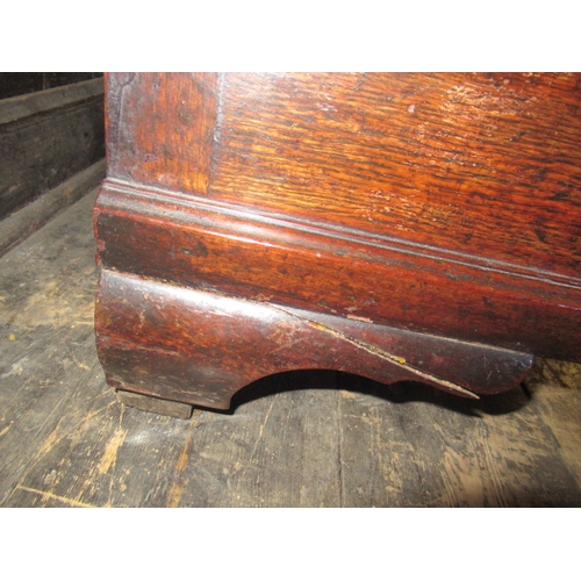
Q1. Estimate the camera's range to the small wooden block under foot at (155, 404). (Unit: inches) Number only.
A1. 11.8

